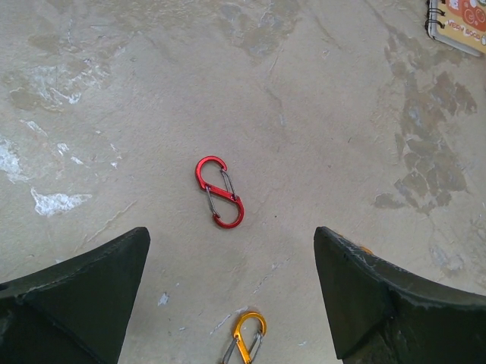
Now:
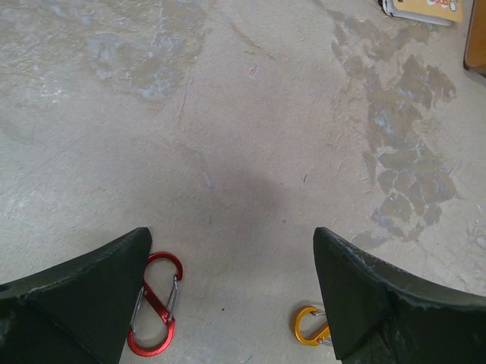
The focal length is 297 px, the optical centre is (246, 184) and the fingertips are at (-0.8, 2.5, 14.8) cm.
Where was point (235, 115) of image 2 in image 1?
[307, 81]
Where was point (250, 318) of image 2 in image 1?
[293, 230]
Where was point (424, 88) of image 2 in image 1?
[451, 99]
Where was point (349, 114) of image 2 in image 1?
[389, 103]
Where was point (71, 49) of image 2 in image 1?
[210, 10]
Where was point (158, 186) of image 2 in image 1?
[248, 115]
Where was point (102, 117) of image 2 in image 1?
[221, 58]
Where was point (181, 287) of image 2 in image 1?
[249, 190]
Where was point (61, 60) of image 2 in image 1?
[203, 15]
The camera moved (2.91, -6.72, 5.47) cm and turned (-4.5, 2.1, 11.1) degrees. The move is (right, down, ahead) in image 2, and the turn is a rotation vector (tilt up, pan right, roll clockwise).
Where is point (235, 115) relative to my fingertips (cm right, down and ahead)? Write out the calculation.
In image 1: (307, 81)
Lens distortion: small
Corrected for the turn = (307, 81) rotated by (4.5, -2.1, -11.1) degrees = (274, 46)
Disparity in y = 46 - 115 = -69 px
Pixels from centre = 46 - 184 = -138 px
Depth = (focal length * move down - pixels from centre * move ahead) / disparity = (297 * (-6.72) - (-138) * 5.47) / (-69) = (-1995.84 - (-754.86)) / (-69) = -1240.98 / (-69) = 18.0 cm
Right of the camera = (x - centre x) * depth / focal length = (235 - 246) * 18.0 / 297 = -0.7 cm
Down from the camera = (y - centre y) * depth / focal length = (115 - 184) * 18.0 / 297 = -4.2 cm
From the fingertips = (right, down, depth) - fingertips = (-0.7, -4.2, 18.0) - (-0.8, 2.5, 14.8) = (0.1, -6.7, 3.2) cm
Is that point where the fingertips would close? no
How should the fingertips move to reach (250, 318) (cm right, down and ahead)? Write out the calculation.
In image 1: (293, 230)
Lens distortion: small
Corrected for the turn = (293, 230) rotated by (4.5, -2.1, -11.1) degrees = (287, 198)
Disparity in y = 198 - 318 = -120 px
Pixels from centre = 198 - 184 = 14 px
Depth = (focal length * move down - pixels from centre * move ahead) / disparity = (297 * (-6.72) - 14 * 5.47) / (-120) = (-1995.84 - 76.58) / (-120) = -2072.42 / (-120) = 17.3 cm
Right of the camera = (x - centre x) * depth / focal length = (250 - 246) * 17.3 / 297 = 0.2 cm
Down from the camera = (y - centre y) * depth / focal length = (318 - 184) * 17.3 / 297 = 7.8 cm
From the fingertips = (right, down, depth) - fingertips = (0.2, 7.8, 17.3) - (-0.8, 2.5, 14.8) = (1.0, 5.3, 2.5) cm
Is that point where the fingertips would close? no
